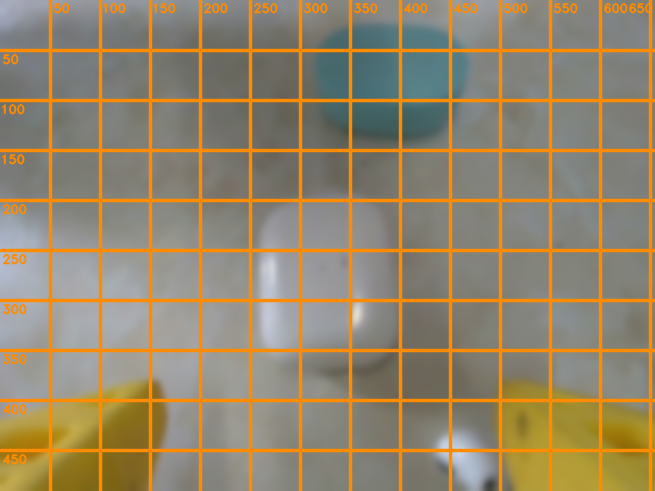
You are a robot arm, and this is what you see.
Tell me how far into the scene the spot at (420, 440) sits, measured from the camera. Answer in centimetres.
12.7 centimetres
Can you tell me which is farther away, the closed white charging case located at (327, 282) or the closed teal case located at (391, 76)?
the closed teal case
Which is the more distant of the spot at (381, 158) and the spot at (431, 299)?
the spot at (381, 158)
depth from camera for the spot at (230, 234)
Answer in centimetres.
15.8 centimetres
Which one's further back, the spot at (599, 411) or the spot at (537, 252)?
the spot at (537, 252)
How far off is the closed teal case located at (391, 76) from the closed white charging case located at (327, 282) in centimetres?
8.2 centimetres
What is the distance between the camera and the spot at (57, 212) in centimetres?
16.8 centimetres
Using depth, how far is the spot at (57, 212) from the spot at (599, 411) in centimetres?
19.5 centimetres
